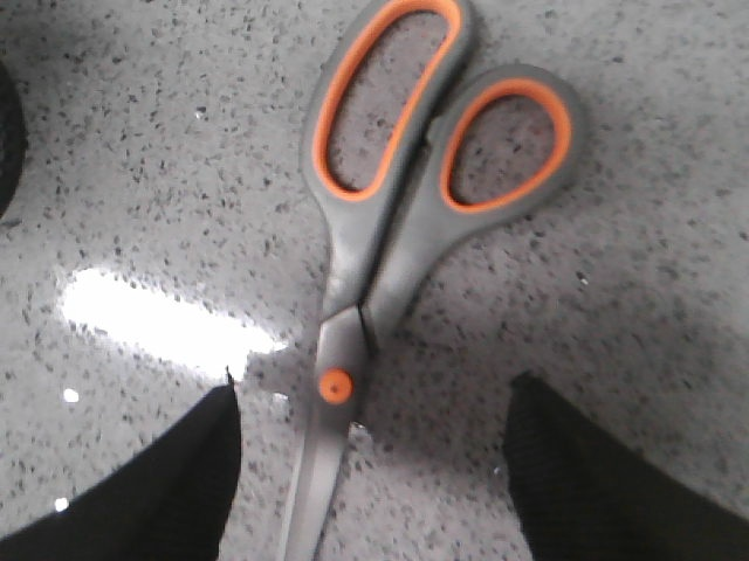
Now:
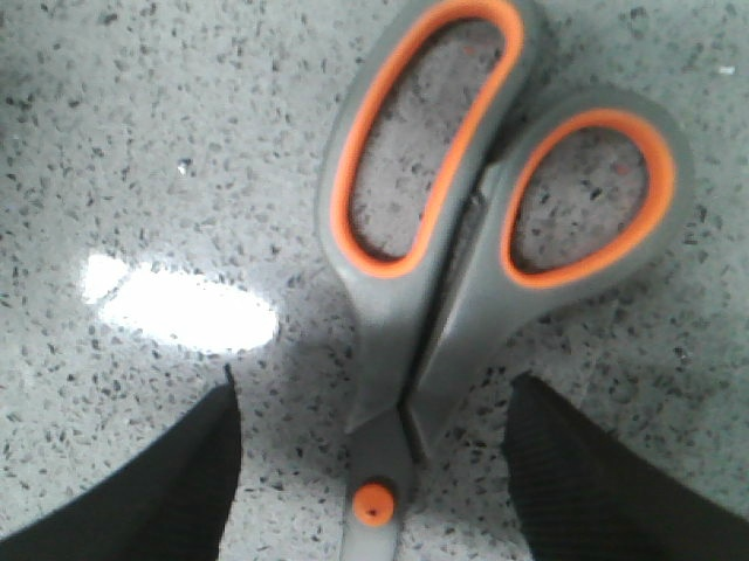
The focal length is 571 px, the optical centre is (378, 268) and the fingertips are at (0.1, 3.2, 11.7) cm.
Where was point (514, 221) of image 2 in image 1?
[452, 162]
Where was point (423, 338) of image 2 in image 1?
[379, 251]
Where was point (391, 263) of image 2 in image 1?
[357, 192]
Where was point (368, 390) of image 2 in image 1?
[335, 292]
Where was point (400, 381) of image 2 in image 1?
[361, 286]
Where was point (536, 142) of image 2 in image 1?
[470, 101]
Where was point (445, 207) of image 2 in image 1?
[399, 147]
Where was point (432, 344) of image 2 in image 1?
[387, 257]
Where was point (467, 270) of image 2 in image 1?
[415, 198]
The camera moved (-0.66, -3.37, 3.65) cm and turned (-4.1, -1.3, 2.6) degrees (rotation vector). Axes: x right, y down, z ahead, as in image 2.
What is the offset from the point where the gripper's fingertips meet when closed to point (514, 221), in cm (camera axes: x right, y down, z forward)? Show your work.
Match in image 1: (452, 162)
Lens distortion: small
Without the rotation = (452, 162) rotated by (4.1, 1.3, -2.6) degrees = (461, 115)
Shift in y = 115 - 221 = -106 px
Pixels from centre = 115 - 268 = -153 px
Depth = (focal length · move down - pixels from centre · move ahead) / shift = (571 · (-3.37) - (-153) · 3.65) / (-106) = (-1924.27 - (-558.45)) / (-106) = -1365.82 / (-106) = 12.9 cm
Right of the camera = (x - centre x) · depth / focal length = (514 - 378) · 12.9 / 571 = 3.1 cm
Down from the camera = (y - centre y) · depth / focal length = (221 - 268) · 12.9 / 571 = -1.1 cm
From the fingertips = (right, down, depth) - fingertips = (3.1, -1.1, 12.9) - (0.1, 3.2, 11.7) = (3.0, -4.3, 1.2) cm
Between the fingers? no
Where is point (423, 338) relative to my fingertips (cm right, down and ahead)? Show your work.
Match in image 1: (379, 251)
Lens distortion: small
Without the rotation = (379, 251) rotated by (4.1, 1.3, -2.6) degrees = (390, 210)
Shift in y = 210 - 338 = -128 px
Pixels from centre = 210 - 268 = -58 px
Depth = (focal length · move down - pixels from centre · move ahead) / shift = (571 · (-3.37) - (-58) · 3.65) / (-128) = (-1924.27 - (-211.7)) / (-128) = -1712.57 / (-128) = 13.4 cm
Right of the camera = (x - centre x) · depth / focal length = (423 - 378) · 13.4 / 571 = 1.1 cm
Down from the camera = (y - centre y) · depth / focal length = (338 - 268) · 13.4 / 571 = 1.6 cm
From the fingertips = (right, down, depth) - fingertips = (1.1, 1.6, 13.4) - (0.1, 3.2, 11.7) = (1.0, -1.6, 1.7) cm
Between the fingers? no
